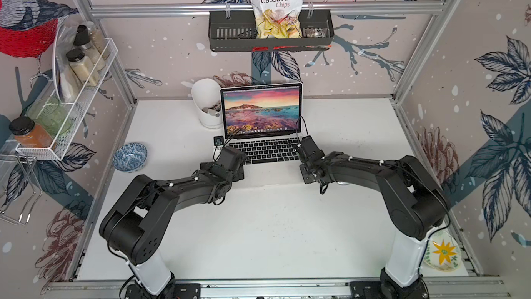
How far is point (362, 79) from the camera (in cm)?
123.9
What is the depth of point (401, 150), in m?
1.070
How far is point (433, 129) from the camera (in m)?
1.052
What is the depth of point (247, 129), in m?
1.082
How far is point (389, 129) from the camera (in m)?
1.129
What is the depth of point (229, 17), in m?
0.946
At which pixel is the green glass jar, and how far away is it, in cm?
(57, 119), 67.8 cm
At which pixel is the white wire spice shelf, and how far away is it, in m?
(82, 56), 0.761 m
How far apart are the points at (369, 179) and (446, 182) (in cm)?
61.4
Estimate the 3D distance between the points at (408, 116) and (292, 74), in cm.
53.9
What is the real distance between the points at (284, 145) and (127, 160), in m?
0.583
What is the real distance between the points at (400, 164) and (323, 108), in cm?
66.3
